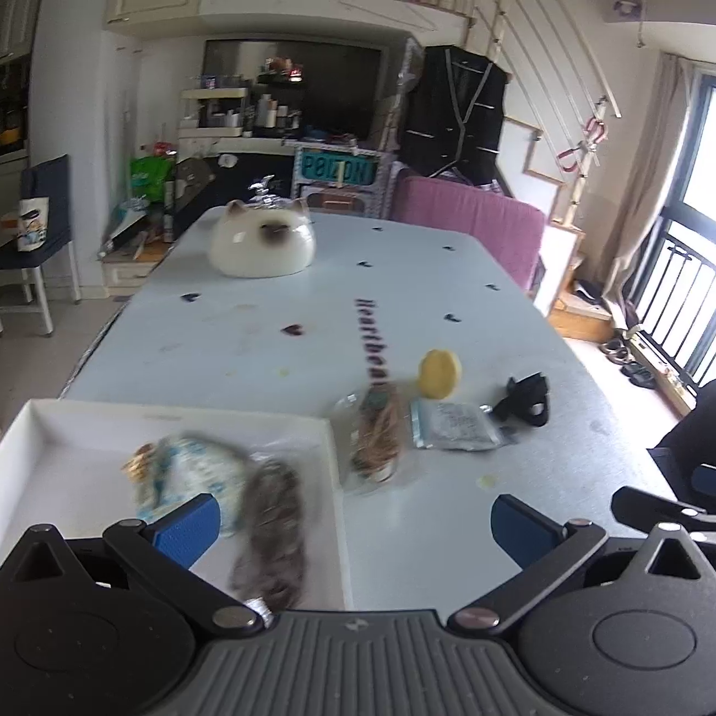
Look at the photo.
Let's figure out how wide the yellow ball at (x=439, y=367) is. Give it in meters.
0.046 meters, roughly.
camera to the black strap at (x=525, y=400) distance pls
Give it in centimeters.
Its depth is about 44.1 centimeters.
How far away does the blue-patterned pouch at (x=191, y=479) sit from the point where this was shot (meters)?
Maybe 0.272 meters.
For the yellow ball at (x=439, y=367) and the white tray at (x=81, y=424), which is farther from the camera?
The yellow ball, by depth.
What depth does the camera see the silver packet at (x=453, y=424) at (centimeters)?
Estimated at 41.7 centimeters.
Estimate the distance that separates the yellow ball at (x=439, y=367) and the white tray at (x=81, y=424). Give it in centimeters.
About 35.9 centimeters apart.
